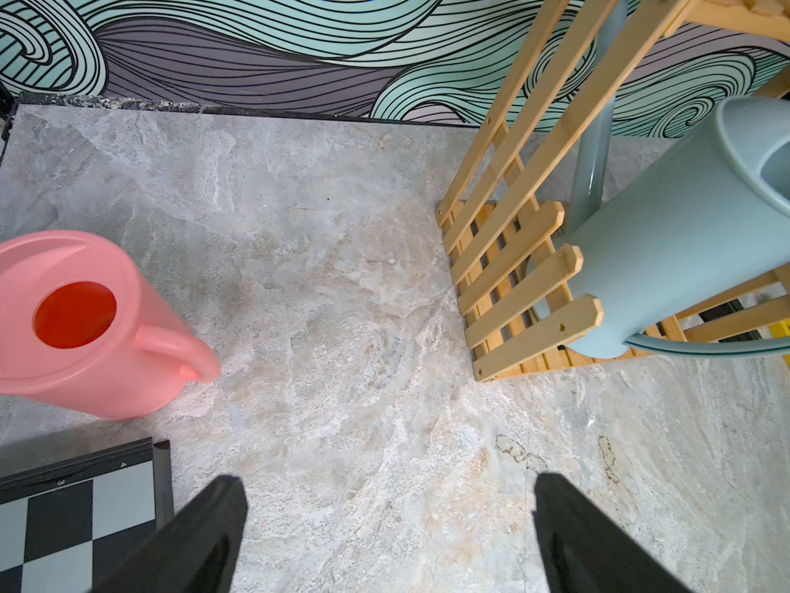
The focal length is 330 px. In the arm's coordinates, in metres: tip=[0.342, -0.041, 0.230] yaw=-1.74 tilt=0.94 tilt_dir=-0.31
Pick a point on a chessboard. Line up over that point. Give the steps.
Chessboard: at (37, 525)
Going straight down, the gripper lands at: (339, 481)
Error right in the picture ~ -0.193 m
Error up in the picture ~ -0.023 m
Picture right, in the arm's axes = (cos(yaw), sin(yaw)) = (cos(-1.74), sin(-1.74)) = (-0.168, -0.986)
Picture up, in the arm's axes = (-sin(yaw), cos(yaw)) = (0.986, -0.168)
Move = error right * picture right + error up * picture up = -0.193 * (-0.168, -0.986) + (-0.023) * (0.986, -0.168) = (0.010, 0.194) m
New position = tip + move = (0.342, -0.041) + (0.010, 0.194) = (0.352, 0.153) m
Length of the move = sqrt(0.010**2 + 0.194**2) = 0.194 m
Lined up before the move (within 0.02 m)? 0.194 >= 0.02, so no
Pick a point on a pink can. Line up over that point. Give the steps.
Pink can: at (64, 317)
Going straight down, the gripper lands at: (339, 481)
Error right in the picture ~ -0.181 m
Error up in the picture ~ 0.086 m
Picture right, in the arm's axes = (cos(yaw), sin(yaw)) = (cos(-1.74), sin(-1.74)) = (-0.168, -0.986)
Picture up, in the arm's axes = (-sin(yaw), cos(yaw)) = (0.986, -0.168)
Move = error right * picture right + error up * picture up = -0.181 * (-0.168, -0.986) + 0.086 * (0.986, -0.168) = (0.115, 0.164) m
New position = tip + move = (0.342, -0.041) + (0.115, 0.164) = (0.457, 0.123) m
Length of the move = sqrt(0.115**2 + 0.164**2) = 0.200 m
Lined up before the move (within 0.02 m)? 0.200 >= 0.02, so no
